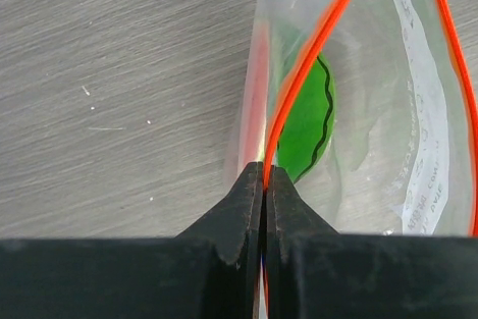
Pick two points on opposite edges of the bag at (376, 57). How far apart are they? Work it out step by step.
Actual size ≈ 19.1 cm
Opposite edges: (250, 57), (463, 57)
Size in the image = 463 - 250 = 213 px
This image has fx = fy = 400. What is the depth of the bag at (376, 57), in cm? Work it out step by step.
Depth = focal length × actual size / size in the image = 400 × 19.1 / 213 = 35.9 cm
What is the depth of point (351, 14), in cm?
35.7
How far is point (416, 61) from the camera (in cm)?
35.8
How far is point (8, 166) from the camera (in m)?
0.384
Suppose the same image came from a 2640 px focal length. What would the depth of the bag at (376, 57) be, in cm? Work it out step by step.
Depth = focal length × actual size / size in the image = 2640 × 19.1 / 213 = 236.7 cm
